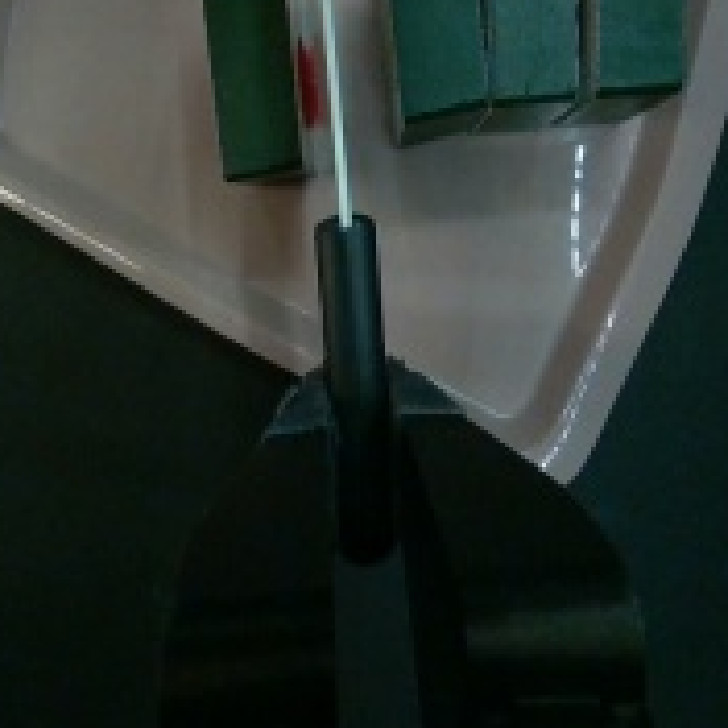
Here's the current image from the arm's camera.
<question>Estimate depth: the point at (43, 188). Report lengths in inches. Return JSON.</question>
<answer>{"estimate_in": 6.7}</answer>
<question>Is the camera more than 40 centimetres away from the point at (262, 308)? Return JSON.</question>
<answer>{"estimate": false}</answer>
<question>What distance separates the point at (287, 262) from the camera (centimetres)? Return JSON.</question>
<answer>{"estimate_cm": 17.5}</answer>
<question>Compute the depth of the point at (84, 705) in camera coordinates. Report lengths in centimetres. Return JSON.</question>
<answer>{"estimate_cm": 18.6}</answer>
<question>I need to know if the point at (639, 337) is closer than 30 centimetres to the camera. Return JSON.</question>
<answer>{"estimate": true}</answer>
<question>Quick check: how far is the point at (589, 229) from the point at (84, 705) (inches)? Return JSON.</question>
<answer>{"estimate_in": 6.9}</answer>
